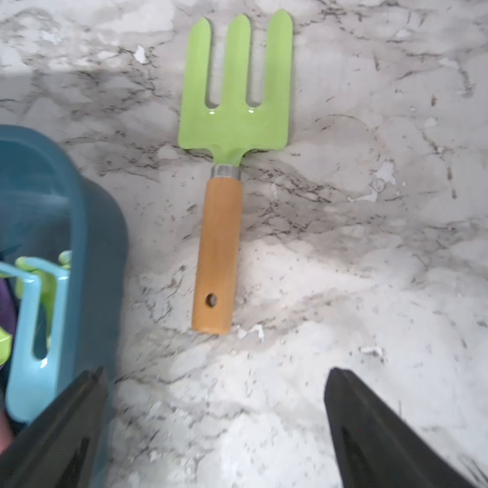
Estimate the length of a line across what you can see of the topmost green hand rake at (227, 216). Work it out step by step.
True size ≈ 18.9 cm
Edge pixels: (221, 333), (240, 15)
Apparent size = √((240 − 221)² + (333 − 15)²) = 319 px
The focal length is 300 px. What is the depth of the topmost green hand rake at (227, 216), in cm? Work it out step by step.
Depth = focal length × true size ÷ apparent size = 300 × 18.9 ÷ 319 = 17.8 cm
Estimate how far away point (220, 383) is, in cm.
17.6
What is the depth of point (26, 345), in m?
0.184
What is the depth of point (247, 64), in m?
0.192
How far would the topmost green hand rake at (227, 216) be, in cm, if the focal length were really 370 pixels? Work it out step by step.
Depth = focal length × true size ÷ apparent size = 370 × 18.9 ÷ 319 = 21.9 cm
